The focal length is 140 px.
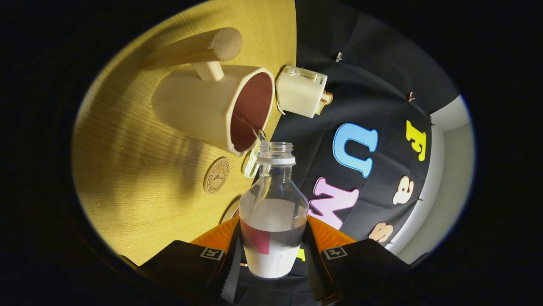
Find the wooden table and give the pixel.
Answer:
[127,179]

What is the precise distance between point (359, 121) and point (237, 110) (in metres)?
0.875

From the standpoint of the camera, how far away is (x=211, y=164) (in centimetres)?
24.2

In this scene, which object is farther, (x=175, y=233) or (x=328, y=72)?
(x=328, y=72)

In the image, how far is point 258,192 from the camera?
0.105 m

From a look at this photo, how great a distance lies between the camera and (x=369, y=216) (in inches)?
26.62

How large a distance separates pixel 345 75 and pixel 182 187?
1.206 metres

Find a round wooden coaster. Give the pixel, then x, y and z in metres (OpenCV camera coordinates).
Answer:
(216, 174), at (-0.122, 0.039, 0.268)

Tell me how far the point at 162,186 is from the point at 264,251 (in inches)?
5.92

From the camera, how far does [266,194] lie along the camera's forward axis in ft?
0.336

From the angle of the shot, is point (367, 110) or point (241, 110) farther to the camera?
point (367, 110)

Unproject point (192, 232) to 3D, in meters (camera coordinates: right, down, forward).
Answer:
(-0.176, 0.179, 0.214)

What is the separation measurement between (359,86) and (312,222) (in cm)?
112.4

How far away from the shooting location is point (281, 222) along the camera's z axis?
94mm

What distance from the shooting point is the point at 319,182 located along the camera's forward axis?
71.2 centimetres

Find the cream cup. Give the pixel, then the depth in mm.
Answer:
[203,106], 58 mm

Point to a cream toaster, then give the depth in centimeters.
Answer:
[300, 92], 38.3 centimeters

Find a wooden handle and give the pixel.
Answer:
(199, 49)

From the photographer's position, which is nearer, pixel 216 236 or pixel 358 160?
pixel 216 236

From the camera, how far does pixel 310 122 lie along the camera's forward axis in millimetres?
753

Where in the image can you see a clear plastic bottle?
(273, 203)

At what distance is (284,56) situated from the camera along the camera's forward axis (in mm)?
362

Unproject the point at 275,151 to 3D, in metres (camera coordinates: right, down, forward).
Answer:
(0.000, -0.006, 0.104)
